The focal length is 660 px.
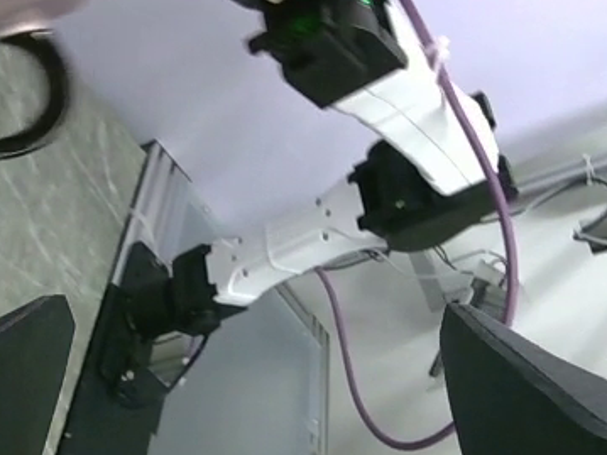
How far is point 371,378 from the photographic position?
1.52 metres

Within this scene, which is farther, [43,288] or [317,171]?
[317,171]

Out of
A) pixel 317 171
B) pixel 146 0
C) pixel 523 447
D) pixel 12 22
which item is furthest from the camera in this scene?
pixel 317 171

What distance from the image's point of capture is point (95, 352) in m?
0.70

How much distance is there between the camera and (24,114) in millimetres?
724

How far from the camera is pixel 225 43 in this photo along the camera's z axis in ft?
2.81

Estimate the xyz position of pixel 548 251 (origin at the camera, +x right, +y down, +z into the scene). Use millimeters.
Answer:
(431, 42, 1178)

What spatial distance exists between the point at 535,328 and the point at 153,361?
84.2cm

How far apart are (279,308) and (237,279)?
49.7cm

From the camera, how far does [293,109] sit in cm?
93.2

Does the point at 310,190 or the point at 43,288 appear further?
the point at 310,190

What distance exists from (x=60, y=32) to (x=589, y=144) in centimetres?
74.7

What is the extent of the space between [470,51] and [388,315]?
647 mm

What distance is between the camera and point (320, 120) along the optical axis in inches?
37.31

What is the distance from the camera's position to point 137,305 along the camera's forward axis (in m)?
0.75

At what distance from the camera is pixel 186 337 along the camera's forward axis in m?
0.81

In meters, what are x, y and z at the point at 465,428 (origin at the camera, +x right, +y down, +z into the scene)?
(0.031, 0.039, 0.129)

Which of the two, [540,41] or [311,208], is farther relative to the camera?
[540,41]

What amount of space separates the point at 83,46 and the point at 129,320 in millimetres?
365

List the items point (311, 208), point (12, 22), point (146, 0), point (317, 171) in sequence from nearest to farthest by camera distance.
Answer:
1. point (12, 22)
2. point (311, 208)
3. point (146, 0)
4. point (317, 171)

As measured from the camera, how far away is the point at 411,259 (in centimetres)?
105.8

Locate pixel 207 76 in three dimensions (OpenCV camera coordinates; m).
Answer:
(-0.130, -0.202, 0.889)

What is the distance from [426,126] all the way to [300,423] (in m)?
0.76
